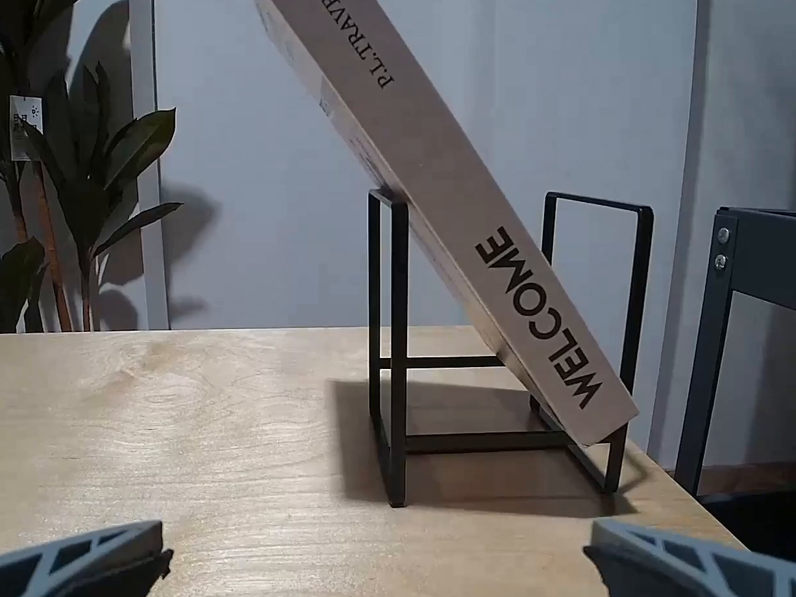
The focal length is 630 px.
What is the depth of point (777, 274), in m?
0.410
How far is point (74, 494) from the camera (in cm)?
30.1
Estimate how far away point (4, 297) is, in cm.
114.6
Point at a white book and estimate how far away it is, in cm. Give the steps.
Location: (328, 27)
Opposite edges: (404, 200), (476, 151)
Apparent size = √((476 − 404)² + (200 − 151)²) = 87 px
Actual size ≈ 3.2 cm
Depth = focal length × actual size / apparent size = 630 × 3.2 / 87 = 23.2 cm
